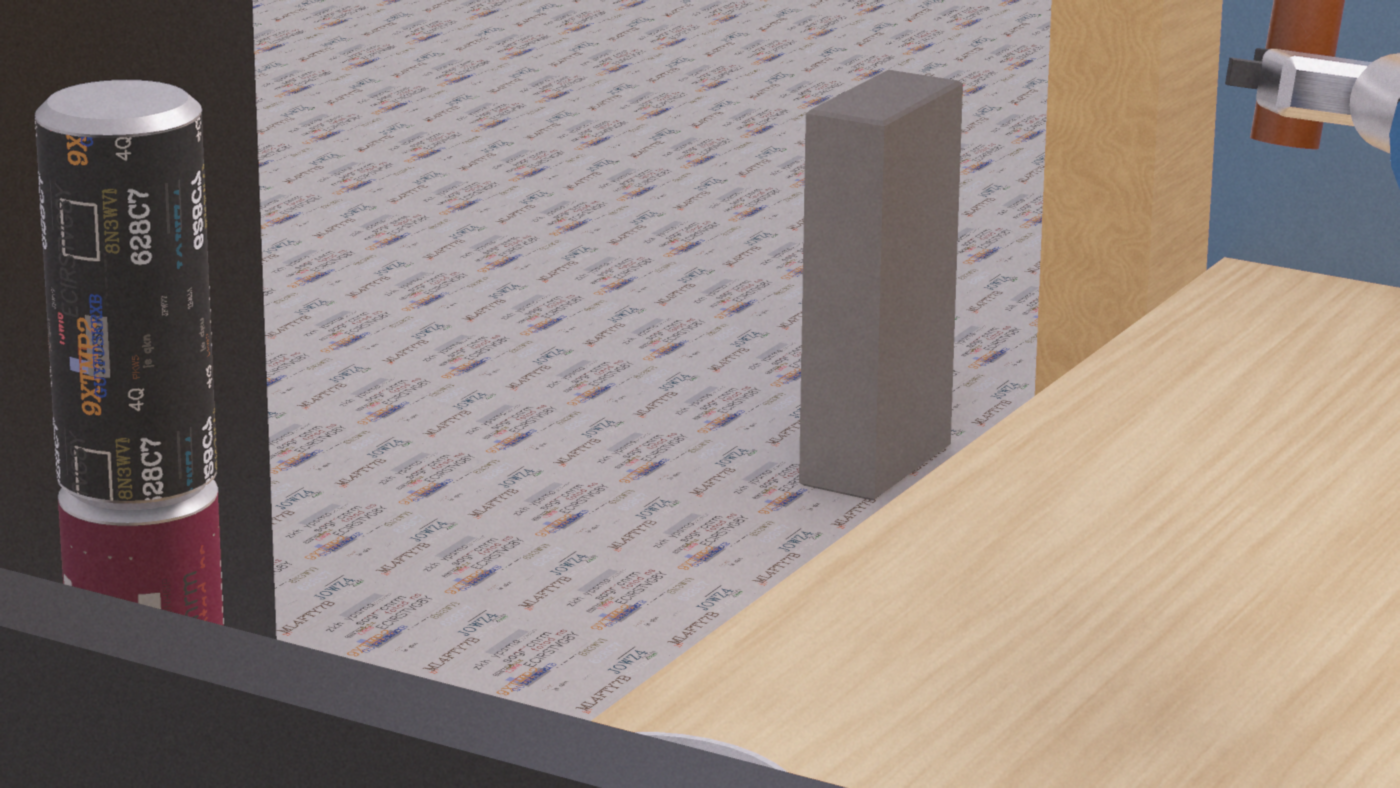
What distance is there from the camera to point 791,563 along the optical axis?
3.608 metres

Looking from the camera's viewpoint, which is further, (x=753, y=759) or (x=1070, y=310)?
(x=1070, y=310)

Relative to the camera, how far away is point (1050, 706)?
1699 millimetres

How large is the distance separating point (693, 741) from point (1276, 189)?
2.838ft

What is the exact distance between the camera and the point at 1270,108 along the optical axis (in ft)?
5.138

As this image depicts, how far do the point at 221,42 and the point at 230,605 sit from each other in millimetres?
494

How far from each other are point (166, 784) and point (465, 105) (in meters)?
4.529

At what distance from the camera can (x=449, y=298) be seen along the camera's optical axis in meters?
4.350

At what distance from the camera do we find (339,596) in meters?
3.524

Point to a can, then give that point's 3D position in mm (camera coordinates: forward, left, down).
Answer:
(127, 293), at (1160, 184, -32)

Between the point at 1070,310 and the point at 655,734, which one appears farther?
the point at 1070,310

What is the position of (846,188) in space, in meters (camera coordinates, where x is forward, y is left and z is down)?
(3.657, -0.148, -0.208)

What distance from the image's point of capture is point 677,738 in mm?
1560

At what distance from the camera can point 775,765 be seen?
1.534 meters

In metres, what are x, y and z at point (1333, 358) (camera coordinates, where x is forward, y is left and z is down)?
(2.146, -0.376, -0.021)

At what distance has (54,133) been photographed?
1147 mm

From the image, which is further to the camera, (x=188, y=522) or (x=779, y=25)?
(x=779, y=25)

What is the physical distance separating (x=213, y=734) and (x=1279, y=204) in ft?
5.713
